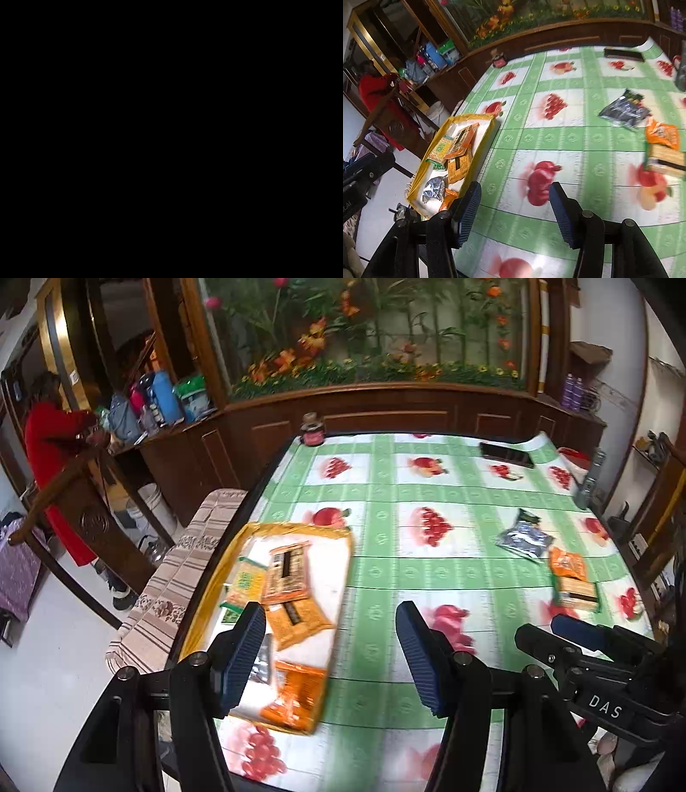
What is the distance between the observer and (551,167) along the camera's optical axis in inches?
10.88

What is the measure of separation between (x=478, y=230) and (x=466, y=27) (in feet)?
5.24

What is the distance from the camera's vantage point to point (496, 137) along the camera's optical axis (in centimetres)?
38.4

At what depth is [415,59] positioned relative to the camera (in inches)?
58.98

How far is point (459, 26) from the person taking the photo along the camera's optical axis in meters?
1.13

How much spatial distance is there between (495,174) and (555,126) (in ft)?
0.54

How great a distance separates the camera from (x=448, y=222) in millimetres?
65

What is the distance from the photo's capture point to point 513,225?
23.5cm

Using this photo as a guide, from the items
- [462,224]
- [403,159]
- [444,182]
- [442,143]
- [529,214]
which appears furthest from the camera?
[403,159]

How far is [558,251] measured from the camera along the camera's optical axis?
17.9cm

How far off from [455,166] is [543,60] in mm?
503

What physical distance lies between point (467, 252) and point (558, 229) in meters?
0.18

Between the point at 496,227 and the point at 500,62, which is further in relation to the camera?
the point at 500,62

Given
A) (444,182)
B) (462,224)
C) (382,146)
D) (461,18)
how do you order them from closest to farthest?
(462,224)
(444,182)
(461,18)
(382,146)

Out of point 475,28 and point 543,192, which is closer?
point 543,192

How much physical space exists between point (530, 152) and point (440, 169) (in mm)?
255

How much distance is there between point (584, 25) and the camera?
87.5 cm

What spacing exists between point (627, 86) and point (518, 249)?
17.74 inches

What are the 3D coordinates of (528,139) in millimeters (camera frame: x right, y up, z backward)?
(31, -1, -338)

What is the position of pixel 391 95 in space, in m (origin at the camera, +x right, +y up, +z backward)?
(-0.729, 0.266, -0.668)

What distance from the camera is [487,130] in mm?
352

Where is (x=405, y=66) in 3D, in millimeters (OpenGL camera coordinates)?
(-1412, 958, -1454)

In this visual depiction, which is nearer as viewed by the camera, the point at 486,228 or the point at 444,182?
the point at 486,228
